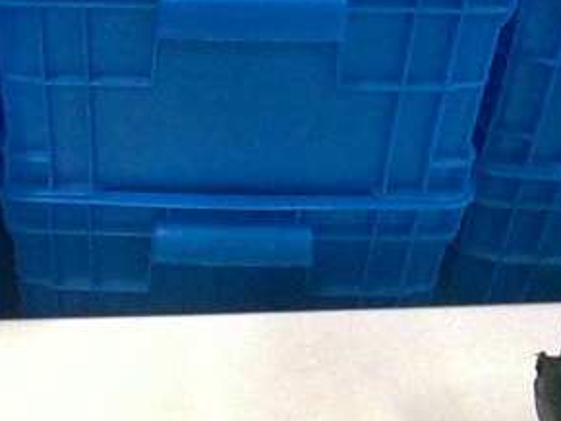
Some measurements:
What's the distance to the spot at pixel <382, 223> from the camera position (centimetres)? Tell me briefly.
It's roughly 52.4 centimetres from the lens.
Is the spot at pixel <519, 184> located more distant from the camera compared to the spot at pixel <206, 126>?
yes
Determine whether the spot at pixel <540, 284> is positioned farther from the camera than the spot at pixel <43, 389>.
yes
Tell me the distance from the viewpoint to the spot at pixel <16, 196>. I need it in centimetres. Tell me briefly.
Its depth is about 47.9 centimetres.
